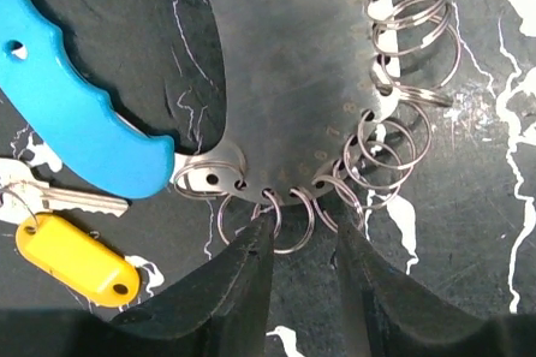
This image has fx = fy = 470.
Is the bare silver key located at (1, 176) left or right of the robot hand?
left
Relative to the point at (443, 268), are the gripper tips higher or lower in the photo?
higher
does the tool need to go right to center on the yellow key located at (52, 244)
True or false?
false
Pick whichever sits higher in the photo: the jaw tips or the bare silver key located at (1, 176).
the bare silver key located at (1, 176)
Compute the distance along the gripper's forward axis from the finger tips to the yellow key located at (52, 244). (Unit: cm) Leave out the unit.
0.8
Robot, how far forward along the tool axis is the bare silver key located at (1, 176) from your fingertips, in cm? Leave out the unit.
2.2
